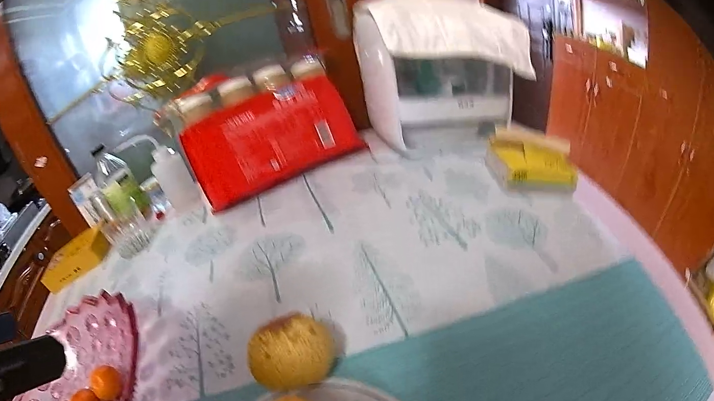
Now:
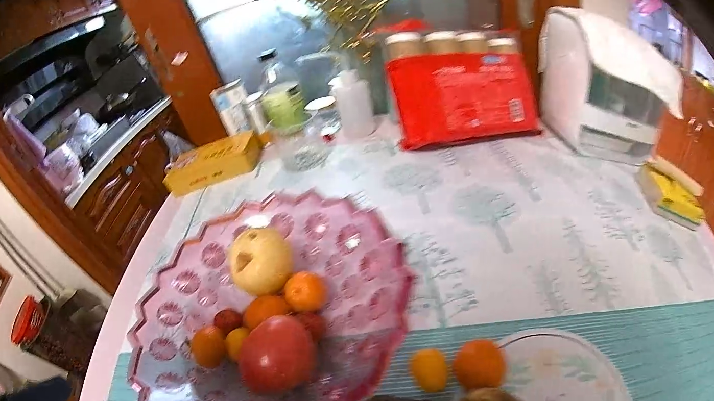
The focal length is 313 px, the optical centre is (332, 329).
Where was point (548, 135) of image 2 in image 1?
[376, 147]
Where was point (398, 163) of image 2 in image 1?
[202, 231]
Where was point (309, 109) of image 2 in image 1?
[144, 189]
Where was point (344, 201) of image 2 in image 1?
[118, 298]
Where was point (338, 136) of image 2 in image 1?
[168, 211]
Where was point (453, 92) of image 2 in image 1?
[247, 141]
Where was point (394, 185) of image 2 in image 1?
[191, 259]
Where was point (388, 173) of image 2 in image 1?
[190, 246]
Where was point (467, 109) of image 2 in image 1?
[265, 154]
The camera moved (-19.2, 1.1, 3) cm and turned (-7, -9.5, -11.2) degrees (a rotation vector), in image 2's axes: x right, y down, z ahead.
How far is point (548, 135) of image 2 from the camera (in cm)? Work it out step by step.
Match in image 1: (376, 147)
Lens distortion: too large to triangulate
Estimated depth ≈ 41.7 cm
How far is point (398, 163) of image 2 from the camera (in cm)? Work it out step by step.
Match in image 1: (202, 231)
Lens distortion: too large to triangulate
Estimated depth ≈ 42.6 cm
